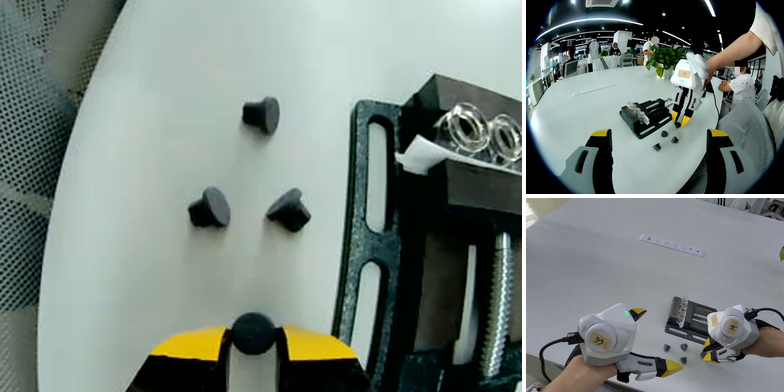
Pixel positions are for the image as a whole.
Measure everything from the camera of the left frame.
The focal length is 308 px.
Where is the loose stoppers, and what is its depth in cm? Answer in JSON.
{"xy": [209, 207], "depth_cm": 13.2}
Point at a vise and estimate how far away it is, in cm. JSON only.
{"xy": [463, 234], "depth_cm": 11.0}
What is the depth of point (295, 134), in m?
0.16
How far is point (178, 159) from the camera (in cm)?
15.6
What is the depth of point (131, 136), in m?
0.16
